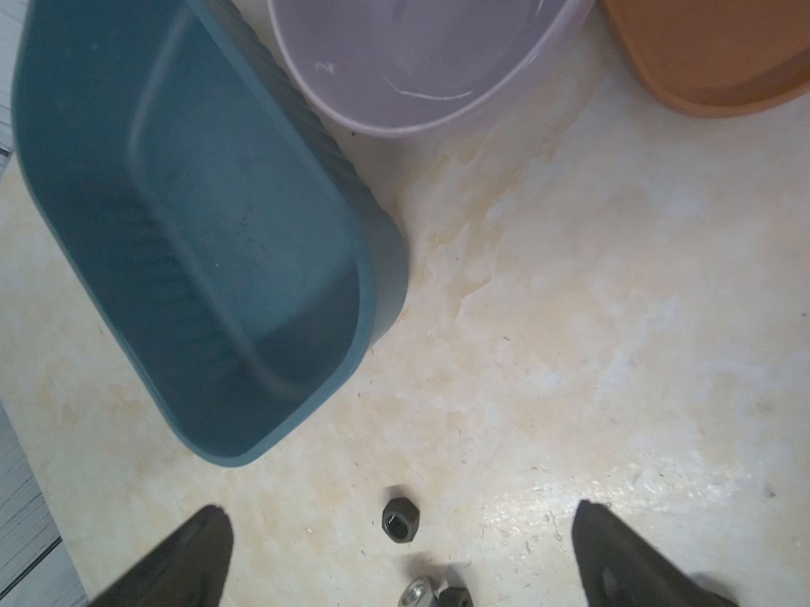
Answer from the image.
Would the tool's pointing direction hit within 5 centimeters of the black nut at (x=401, y=514)? True or false?
Answer:
false
How far ahead, along the approach direction, is the black nut at (x=401, y=514) from the gripper fingers, in centimeters? Reply in plain English.
Answer:
7.9 centimeters along the approach axis.
